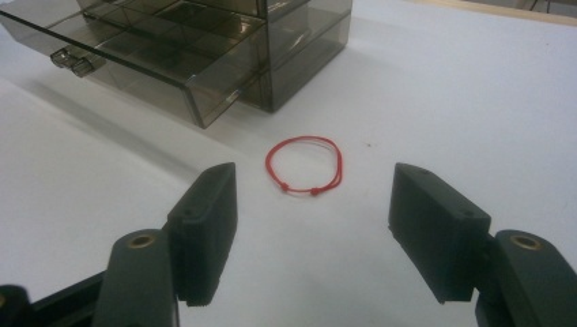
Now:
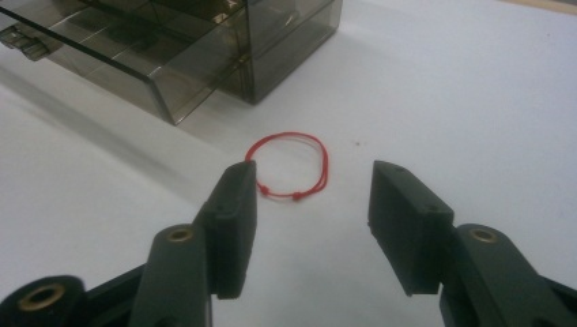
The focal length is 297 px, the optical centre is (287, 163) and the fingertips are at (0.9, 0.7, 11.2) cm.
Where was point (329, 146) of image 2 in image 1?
[343, 148]
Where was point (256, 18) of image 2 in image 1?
[274, 34]
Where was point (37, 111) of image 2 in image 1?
[78, 123]
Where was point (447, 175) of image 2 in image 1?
[455, 171]
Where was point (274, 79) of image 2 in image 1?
[289, 90]
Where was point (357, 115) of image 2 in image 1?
[367, 120]
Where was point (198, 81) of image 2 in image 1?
[219, 94]
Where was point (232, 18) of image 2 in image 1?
[253, 35]
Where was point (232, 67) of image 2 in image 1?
[251, 79]
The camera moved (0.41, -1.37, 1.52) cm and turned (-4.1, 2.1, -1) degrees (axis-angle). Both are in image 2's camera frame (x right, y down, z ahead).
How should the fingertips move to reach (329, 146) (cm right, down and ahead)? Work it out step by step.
In image 1: (343, 148)
Lens distortion: small
Without the rotation = (343, 148) rotated by (4.1, -2.1, 1) degrees = (333, 128)
Shift in y = 128 − 146 = -18 px
Pixels from centre = 128 − 163 = -35 px
Depth = (focal length × move down − pixels from centre × move ahead) / shift = (297 × (-1.37) − (-35) × 1.52) / (-18) = (-406.89 − (-53.2)) / (-18) = -353.69 / (-18) = 19.6 cm
Right of the camera = (x − centre x) × depth / focal length = (329 − 287) × 19.6 / 297 = 2.8 cm
Down from the camera = (y − centre y) × depth / focal length = (146 − 163) × 19.6 / 297 = -1.1 cm
From the fingertips = (right, down, depth) − fingertips = (2.8, -1.1, 19.6) − (0.9, 0.7, 11.2) = (1.9, -1.8, 8.4) cm
Would the fingertips close on that exact spot? no
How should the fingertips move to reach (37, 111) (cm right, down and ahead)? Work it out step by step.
In image 1: (78, 123)
Lens distortion: small
Without the rotation = (78, 123) rotated by (4.1, -2.1, 1) degrees = (59, 96)
Shift in x = 59 − 37 = 22 px
Pixels from centre = 59 − 287 = -228 px
Depth = (focal length × move right − pixels from centre × move ahead) / shift = (297 × 0.41 − (-228) × 1.52) / 22 = (121.77 − (-346.56)) / 22 = 468.33 / 22 = 21.3 cm
Right of the camera ≈ -18.2 cm
Down from the camera ≈ -3.8 cm
From the fingertips = (right, down, depth) − fingertips = (-18.2, -3.8, 21.3) − (0.9, 0.7, 11.2) = (-19.1, -4.5, 10.1) cm
Would the fingertips close on that exact spot? no
